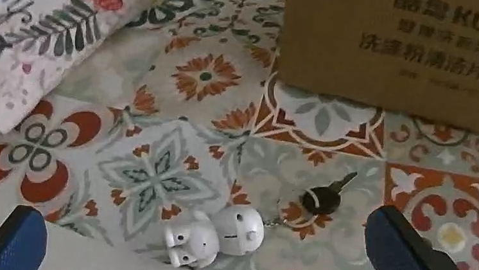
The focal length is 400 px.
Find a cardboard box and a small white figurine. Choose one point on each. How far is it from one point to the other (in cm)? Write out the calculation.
Cardboard box: at (443, 1), depth ≈ 19.3 cm
Small white figurine: at (194, 236), depth ≈ 18.5 cm
Gap in the image plane ≈ 18.8 cm
Depth gap = 19.3 − 18.5 = 0.8 cm
Straight-line distance = √(gap in the image plane² + depth gap²) = √(18.8² + 0.8²) = 18.8 cm
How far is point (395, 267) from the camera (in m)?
0.087
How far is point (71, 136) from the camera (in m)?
0.265
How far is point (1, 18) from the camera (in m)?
0.266
